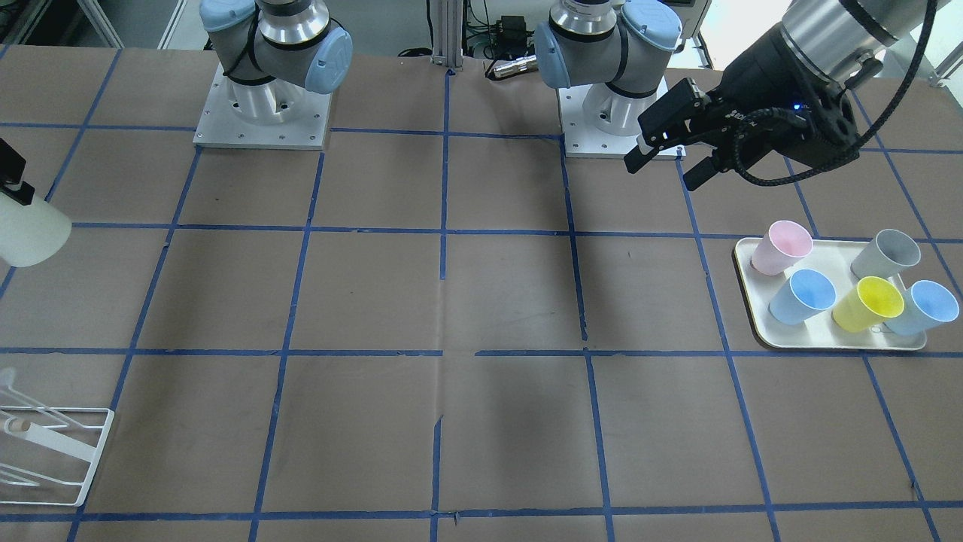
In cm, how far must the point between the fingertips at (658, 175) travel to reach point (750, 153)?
9.2
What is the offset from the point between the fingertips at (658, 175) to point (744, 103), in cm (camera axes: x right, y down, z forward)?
3.7, -4.0, -11.3
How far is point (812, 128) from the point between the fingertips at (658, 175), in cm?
17.9
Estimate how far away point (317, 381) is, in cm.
82.5
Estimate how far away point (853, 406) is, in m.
0.840
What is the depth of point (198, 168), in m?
1.020
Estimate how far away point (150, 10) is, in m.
2.516
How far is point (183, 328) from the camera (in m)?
0.852
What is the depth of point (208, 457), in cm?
75.7
